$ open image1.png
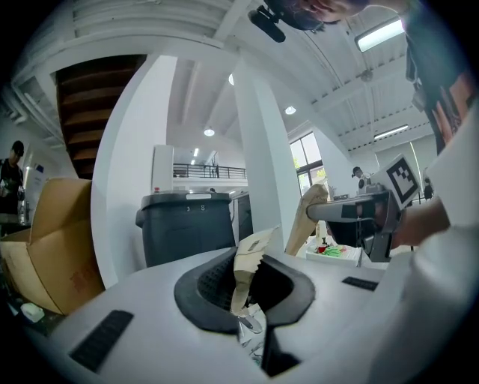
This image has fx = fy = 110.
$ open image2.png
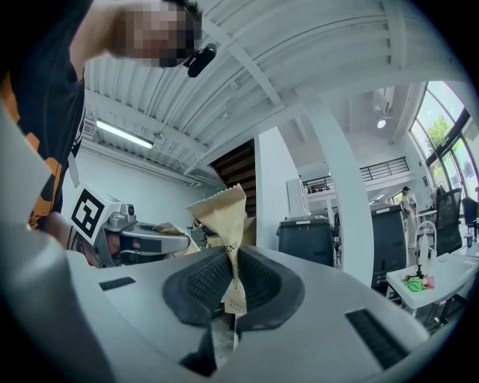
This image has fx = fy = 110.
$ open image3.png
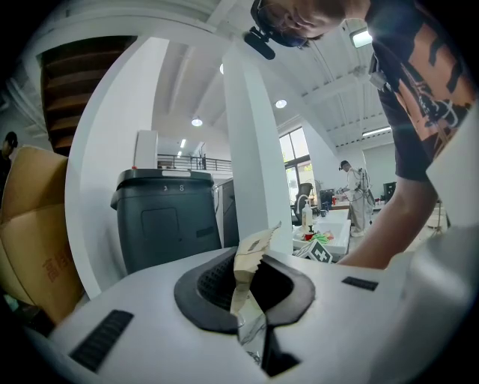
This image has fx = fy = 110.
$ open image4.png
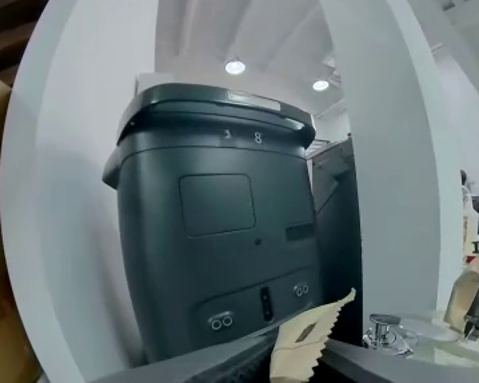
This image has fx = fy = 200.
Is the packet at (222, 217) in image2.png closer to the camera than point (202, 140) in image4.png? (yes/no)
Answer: yes
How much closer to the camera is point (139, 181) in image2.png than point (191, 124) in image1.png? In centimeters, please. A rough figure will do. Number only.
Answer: 239
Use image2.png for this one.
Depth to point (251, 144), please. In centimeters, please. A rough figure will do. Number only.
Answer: 205
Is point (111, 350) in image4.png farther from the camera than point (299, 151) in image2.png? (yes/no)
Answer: no
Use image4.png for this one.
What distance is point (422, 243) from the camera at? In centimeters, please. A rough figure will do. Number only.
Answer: 33
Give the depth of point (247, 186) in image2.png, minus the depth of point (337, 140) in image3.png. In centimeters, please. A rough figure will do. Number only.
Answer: -46
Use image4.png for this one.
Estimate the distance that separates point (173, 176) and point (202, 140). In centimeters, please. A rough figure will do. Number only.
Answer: 10
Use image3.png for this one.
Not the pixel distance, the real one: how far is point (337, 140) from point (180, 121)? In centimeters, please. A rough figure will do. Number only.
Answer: 692
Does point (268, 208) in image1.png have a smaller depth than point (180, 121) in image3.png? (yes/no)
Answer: yes
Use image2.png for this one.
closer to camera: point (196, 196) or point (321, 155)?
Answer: point (196, 196)
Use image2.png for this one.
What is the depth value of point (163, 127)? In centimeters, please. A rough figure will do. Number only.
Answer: 152
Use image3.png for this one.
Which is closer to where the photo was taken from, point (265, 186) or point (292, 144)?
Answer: point (265, 186)
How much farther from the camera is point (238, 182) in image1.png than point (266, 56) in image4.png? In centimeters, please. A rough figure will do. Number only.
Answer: 149
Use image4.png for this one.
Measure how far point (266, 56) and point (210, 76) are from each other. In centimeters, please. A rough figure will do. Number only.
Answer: 156
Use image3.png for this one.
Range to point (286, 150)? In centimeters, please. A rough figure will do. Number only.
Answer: 591
